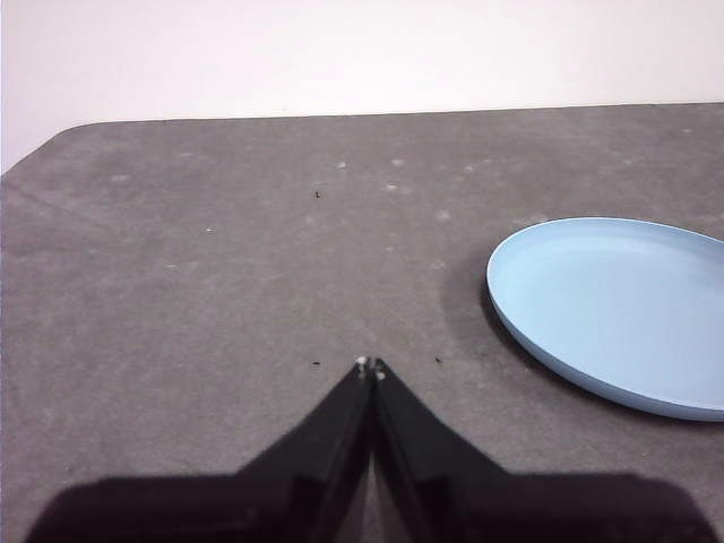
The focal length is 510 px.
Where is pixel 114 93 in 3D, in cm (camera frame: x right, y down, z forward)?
(-35.1, -24.6, 70.9)

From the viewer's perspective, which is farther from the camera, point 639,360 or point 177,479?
point 639,360

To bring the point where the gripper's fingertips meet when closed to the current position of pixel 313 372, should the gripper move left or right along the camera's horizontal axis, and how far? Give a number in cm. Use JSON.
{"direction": "left", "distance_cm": 3.3}

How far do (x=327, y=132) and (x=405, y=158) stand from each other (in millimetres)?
140

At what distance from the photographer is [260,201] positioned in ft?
1.637

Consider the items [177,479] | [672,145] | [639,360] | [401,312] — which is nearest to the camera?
[177,479]

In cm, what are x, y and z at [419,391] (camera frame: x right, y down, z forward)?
(2.7, 6.7, 28.5)

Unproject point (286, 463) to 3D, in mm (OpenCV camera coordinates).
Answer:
(-13, 30, 82)

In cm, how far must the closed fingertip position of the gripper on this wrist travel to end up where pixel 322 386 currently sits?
16.3

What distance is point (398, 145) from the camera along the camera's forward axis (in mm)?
637

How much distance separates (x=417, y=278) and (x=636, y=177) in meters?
0.314

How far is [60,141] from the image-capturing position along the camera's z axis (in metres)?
0.657

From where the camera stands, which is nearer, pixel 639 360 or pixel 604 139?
pixel 639 360

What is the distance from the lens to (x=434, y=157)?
0.601 meters

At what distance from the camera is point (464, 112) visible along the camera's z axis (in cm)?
75.4

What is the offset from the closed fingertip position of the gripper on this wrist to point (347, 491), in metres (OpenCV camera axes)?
(-0.004, 0.012, -0.042)

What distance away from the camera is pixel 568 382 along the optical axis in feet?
0.954

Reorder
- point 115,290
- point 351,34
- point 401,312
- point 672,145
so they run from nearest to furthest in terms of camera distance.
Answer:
1. point 401,312
2. point 115,290
3. point 672,145
4. point 351,34

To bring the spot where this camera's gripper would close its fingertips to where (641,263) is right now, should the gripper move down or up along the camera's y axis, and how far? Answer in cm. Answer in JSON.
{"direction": "up", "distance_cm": 3.4}

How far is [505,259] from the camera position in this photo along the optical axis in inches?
14.67

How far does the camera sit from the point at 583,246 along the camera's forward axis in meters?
0.403

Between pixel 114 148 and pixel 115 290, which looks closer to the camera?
pixel 115 290

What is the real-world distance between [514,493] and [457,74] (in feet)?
2.480

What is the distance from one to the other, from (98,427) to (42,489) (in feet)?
0.124

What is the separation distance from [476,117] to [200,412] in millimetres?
596

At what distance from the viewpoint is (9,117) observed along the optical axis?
0.707 m

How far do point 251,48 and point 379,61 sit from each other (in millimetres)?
175
